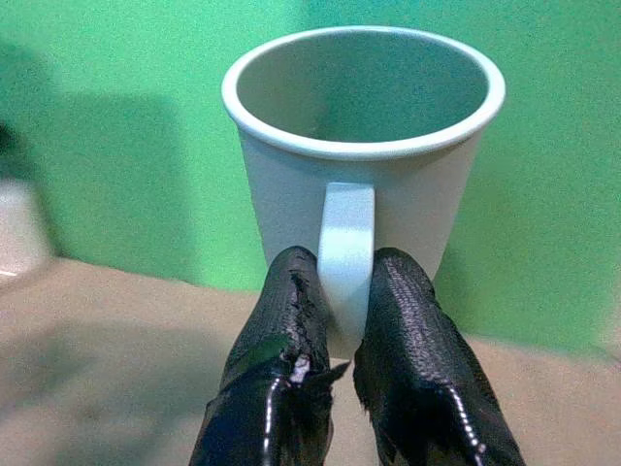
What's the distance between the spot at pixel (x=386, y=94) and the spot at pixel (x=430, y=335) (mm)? Straight-line distance, the spot at pixel (x=386, y=94) to the spot at pixel (x=430, y=335): 110 millimetres.
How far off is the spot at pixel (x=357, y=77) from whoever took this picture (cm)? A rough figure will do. Seen from the camera, the spot at pixel (x=357, y=77) lies at a depth of 15 centimetres.
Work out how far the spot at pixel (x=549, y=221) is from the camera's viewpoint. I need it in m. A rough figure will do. The camera is separated from the spot at pixel (x=549, y=221) by 0.24 metres.
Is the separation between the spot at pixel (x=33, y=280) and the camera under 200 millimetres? No.
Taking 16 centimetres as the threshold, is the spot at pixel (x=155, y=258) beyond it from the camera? Yes.
